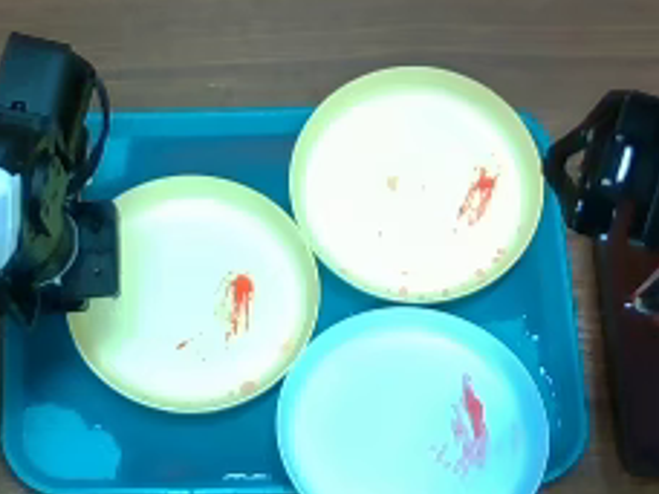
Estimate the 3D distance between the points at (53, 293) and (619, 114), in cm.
38.6
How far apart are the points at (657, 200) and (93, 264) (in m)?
0.378
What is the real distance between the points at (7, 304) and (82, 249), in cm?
6.1
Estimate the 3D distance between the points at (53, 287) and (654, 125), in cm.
39.0
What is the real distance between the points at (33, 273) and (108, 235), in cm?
7.0
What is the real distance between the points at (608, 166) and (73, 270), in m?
0.362
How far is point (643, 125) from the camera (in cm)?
60.5
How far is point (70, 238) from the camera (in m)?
0.826
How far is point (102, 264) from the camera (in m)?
0.856
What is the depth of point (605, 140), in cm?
60.0
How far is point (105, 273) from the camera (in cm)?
85.5
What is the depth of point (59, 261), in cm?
81.9
